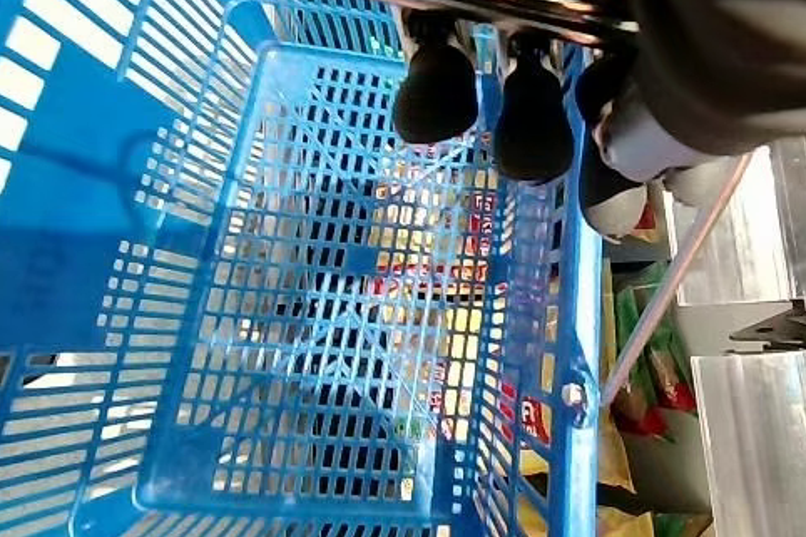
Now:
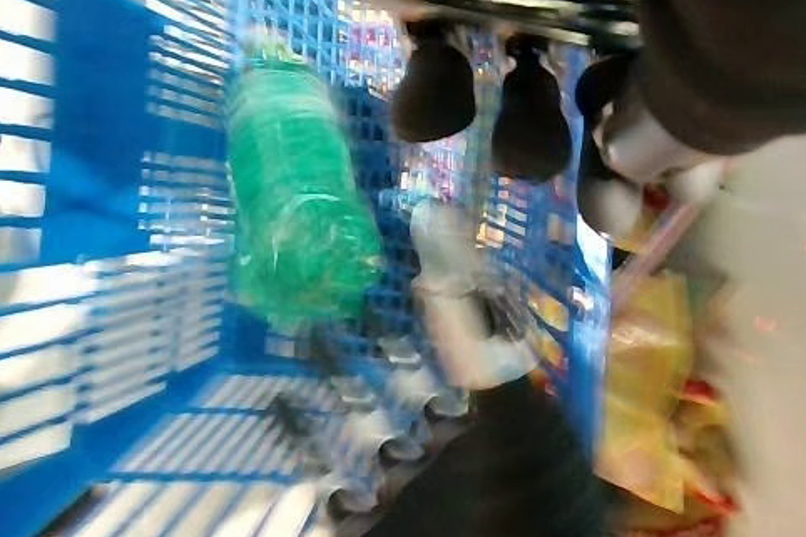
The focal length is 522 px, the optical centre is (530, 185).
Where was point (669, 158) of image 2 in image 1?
on the gripper
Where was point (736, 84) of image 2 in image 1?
on the gripper
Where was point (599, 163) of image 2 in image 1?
on the gripper
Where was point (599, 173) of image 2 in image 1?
on the gripper
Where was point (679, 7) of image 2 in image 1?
on the gripper
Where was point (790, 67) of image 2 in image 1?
on the gripper
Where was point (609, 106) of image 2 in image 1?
on the gripper
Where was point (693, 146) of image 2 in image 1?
on the gripper
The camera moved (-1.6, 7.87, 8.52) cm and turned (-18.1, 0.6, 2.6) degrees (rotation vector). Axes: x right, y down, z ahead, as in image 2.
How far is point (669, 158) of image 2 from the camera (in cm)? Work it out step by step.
Match in image 1: it moves with the camera, so can't triangulate
Depth by eye ≈ 9.7 cm
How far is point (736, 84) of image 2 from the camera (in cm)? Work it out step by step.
Match in image 1: it moves with the camera, so can't triangulate
Depth by eye ≈ 7.0 cm
